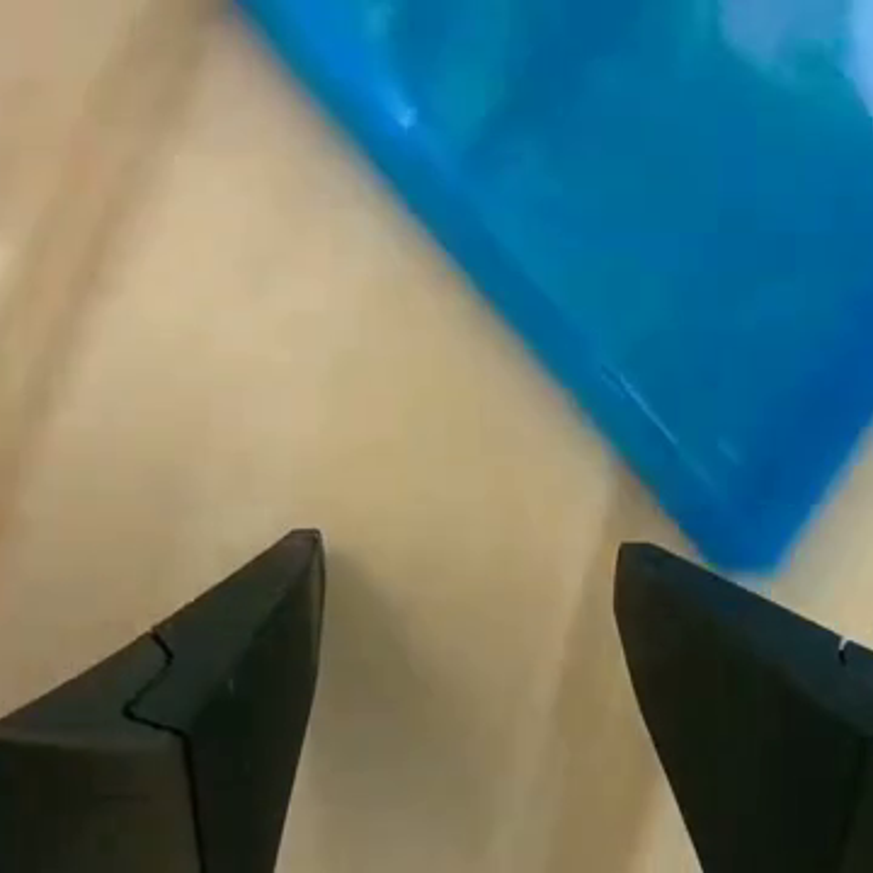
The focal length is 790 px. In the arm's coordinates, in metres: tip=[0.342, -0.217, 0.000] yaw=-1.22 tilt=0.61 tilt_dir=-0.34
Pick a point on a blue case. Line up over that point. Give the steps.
Blue case: at (716, 180)
Where the gripper would land: (482, 580)
Offset right in the picture ~ 0.041 m
Offset up in the picture ~ 0.064 m
Picture right, in the arm's axes = (cos(yaw), sin(yaw)) = (cos(-1.22), sin(-1.22)) = (0.344, -0.939)
Picture up, in the arm's axes = (-sin(yaw), cos(yaw)) = (0.939, 0.344)
Move = offset right * picture right + offset up * picture up = 0.041 * (0.344, -0.939) + 0.064 * (0.939, 0.344) = (0.074, -0.016) m
Target = tip + move = (0.342, -0.217) + (0.074, -0.016) = (0.416, -0.233) m
Distance to move = sqrt(0.074**2 + (-0.016)**2) = 0.076 m
Already lined up (within 0.02 m)? 0.076 >= 0.02, so no
